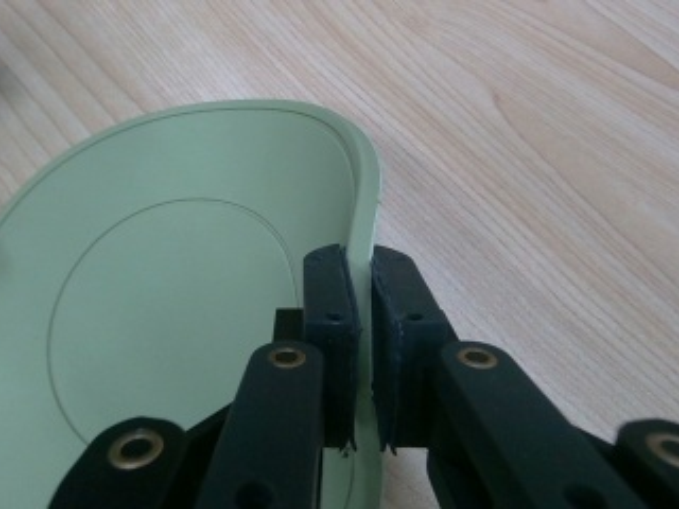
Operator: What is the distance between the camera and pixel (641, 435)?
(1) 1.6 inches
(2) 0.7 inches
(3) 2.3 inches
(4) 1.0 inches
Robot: (3)
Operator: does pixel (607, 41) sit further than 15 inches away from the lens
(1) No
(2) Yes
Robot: (1)
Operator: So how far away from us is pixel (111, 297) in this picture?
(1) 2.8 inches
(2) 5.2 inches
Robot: (2)
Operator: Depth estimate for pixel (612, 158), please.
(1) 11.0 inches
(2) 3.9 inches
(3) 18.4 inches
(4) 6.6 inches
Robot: (4)
